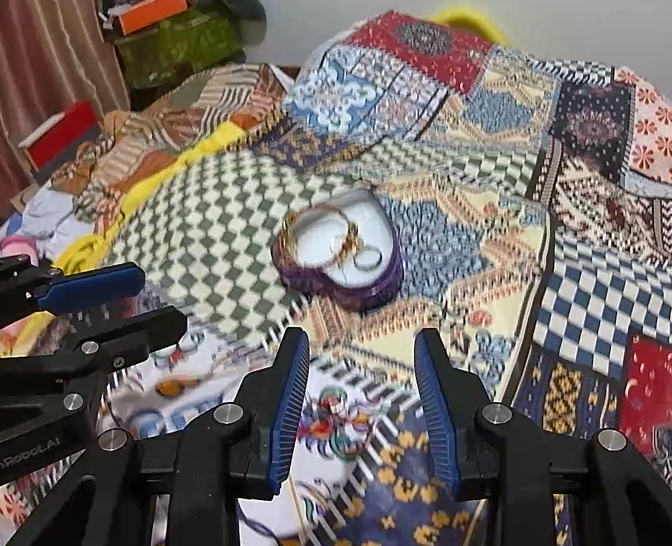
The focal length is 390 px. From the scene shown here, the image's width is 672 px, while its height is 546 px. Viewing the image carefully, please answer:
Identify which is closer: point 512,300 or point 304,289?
point 512,300

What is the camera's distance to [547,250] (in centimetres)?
27.8

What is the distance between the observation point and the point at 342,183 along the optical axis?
37.0cm

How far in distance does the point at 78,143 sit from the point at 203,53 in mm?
737

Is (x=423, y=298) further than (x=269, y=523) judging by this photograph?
Yes

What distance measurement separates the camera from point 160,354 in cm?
28.0

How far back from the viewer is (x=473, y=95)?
564 millimetres

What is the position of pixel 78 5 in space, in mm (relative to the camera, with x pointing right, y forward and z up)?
(-1210, 1163, 1183)

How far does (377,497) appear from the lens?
17.8 cm

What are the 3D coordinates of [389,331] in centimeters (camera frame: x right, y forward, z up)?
(3.4, 24.8, -3.8)

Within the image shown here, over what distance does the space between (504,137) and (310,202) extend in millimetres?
317

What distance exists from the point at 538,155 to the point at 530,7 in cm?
103.0

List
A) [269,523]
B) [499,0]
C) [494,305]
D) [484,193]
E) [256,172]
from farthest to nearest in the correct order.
1. [499,0]
2. [256,172]
3. [484,193]
4. [494,305]
5. [269,523]

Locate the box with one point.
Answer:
[337, 255]

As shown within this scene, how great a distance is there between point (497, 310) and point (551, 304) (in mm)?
47

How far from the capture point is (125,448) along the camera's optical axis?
66 mm

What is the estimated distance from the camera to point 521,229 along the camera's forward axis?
0.30 m

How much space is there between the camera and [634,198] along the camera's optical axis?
423 mm
